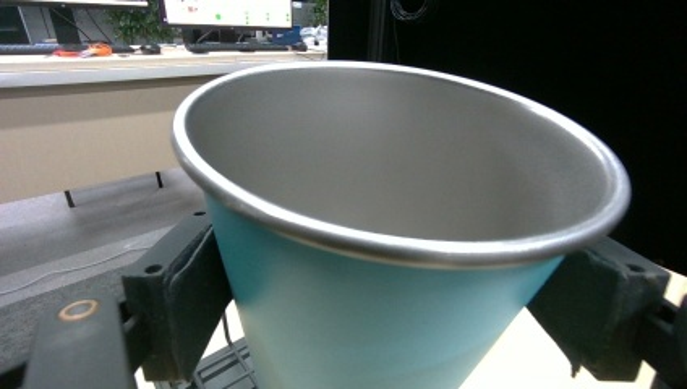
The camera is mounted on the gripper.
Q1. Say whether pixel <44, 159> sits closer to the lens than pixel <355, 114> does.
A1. nope

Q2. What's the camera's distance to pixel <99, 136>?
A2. Looks like 123.7 cm.

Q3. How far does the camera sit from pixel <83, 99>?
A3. 116.5 cm, roughly.

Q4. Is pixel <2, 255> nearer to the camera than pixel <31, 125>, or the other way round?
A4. Pixel <31, 125>, it seems.

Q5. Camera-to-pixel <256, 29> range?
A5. It's roughly 178.6 cm from the lens.

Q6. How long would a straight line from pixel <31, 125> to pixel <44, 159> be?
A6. It comes to 11.6 cm.

